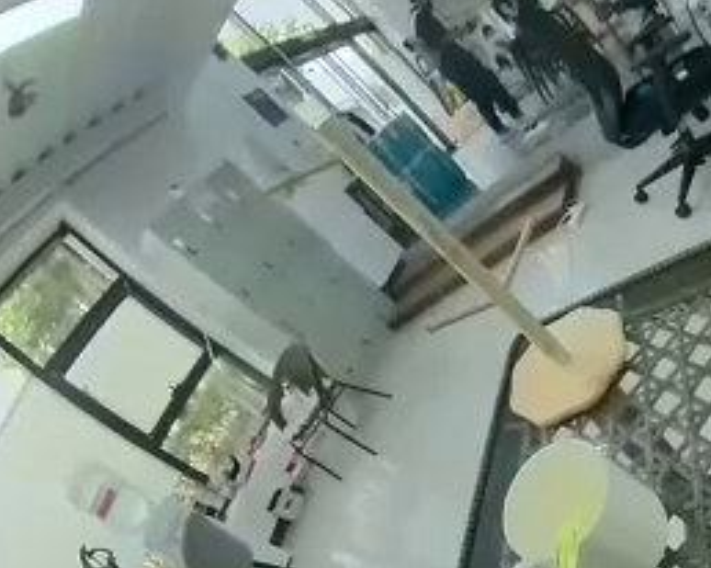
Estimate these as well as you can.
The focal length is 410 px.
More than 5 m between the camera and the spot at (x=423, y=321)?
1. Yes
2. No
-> 2
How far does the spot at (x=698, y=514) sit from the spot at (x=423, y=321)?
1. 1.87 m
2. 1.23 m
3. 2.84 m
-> 3
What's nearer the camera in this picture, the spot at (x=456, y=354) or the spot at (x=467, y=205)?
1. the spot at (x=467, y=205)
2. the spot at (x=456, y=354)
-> 2
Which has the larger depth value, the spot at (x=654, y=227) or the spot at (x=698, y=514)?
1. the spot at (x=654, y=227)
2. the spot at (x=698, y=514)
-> 1
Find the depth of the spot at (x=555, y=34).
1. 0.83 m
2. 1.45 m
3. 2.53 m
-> 2
